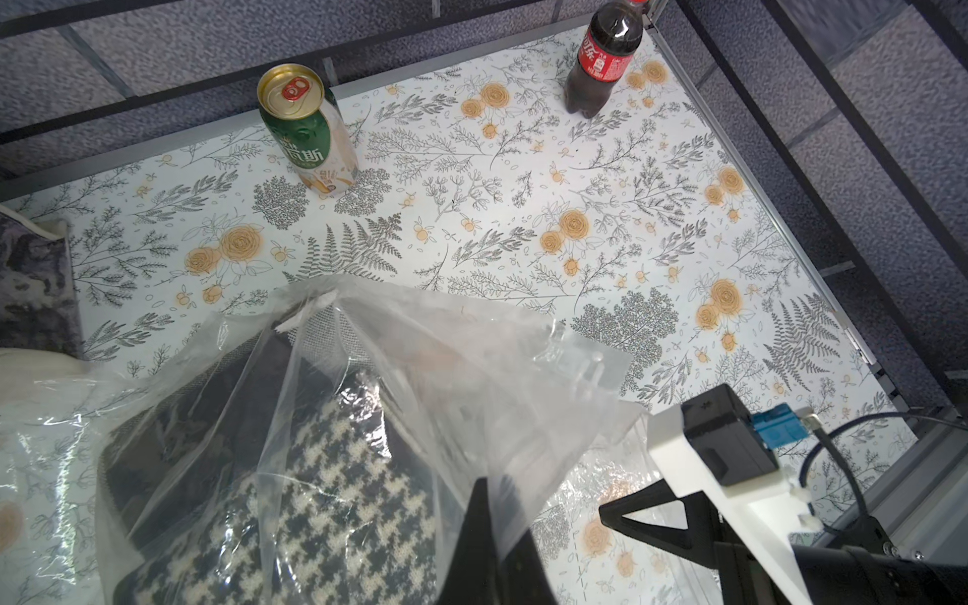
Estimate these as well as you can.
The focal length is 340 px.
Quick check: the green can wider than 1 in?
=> yes
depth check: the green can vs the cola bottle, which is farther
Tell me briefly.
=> The farther one is the cola bottle.
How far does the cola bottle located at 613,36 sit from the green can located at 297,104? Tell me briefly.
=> I'd say 13.2 in.
